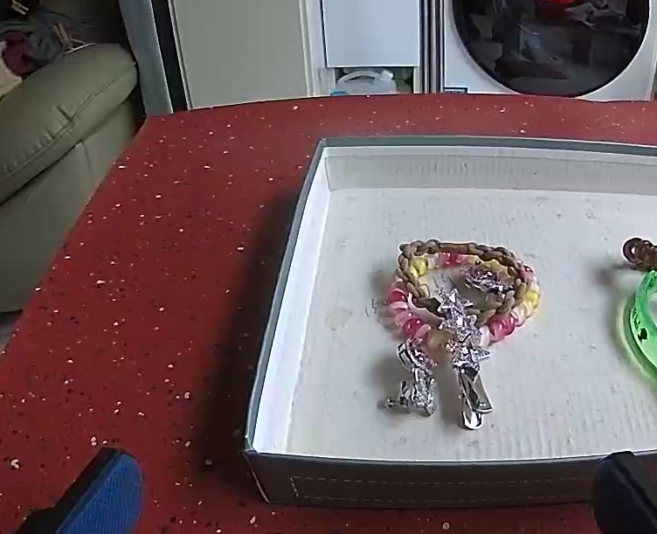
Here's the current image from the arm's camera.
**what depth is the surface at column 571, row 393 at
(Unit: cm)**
About 19.5 cm.

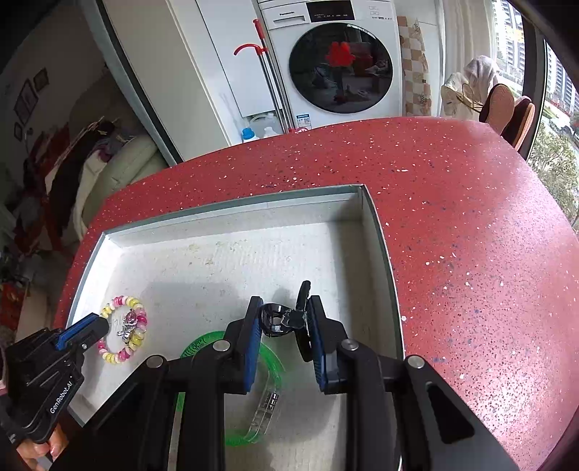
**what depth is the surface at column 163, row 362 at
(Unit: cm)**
About 6.1 cm.

